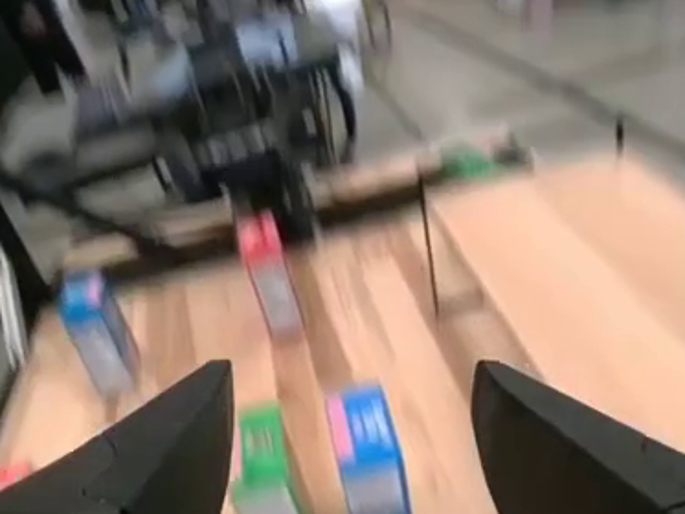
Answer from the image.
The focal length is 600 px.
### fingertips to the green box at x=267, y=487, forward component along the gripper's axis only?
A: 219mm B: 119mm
A

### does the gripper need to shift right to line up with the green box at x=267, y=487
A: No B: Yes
A

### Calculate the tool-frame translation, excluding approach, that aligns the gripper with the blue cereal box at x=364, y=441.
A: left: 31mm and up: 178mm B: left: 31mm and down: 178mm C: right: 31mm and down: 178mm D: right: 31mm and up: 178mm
C

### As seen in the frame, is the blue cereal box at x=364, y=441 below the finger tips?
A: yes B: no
A

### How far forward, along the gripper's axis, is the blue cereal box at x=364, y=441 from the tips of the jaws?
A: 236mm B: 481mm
A

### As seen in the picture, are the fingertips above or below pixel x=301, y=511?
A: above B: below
A

